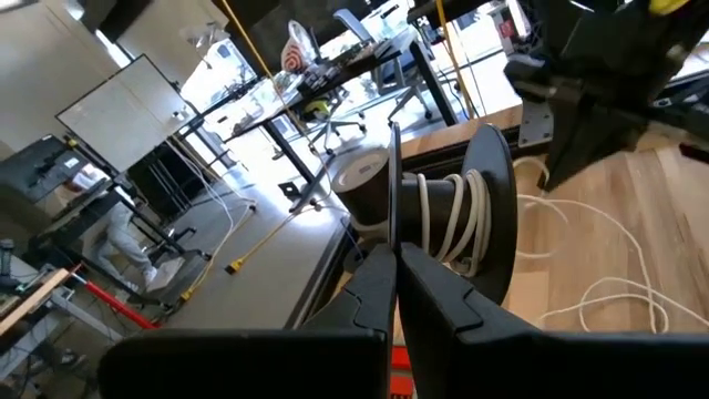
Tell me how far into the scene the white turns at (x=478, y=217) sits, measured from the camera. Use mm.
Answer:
137 millimeters
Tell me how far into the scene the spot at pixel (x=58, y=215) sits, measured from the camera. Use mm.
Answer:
2628 millimeters
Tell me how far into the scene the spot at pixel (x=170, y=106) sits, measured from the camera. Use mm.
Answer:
3955 millimeters
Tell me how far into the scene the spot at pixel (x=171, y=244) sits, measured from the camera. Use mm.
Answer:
3492 millimeters
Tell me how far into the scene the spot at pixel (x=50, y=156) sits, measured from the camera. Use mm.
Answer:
2644 millimeters
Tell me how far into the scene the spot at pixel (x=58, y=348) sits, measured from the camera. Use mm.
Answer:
2880 millimeters
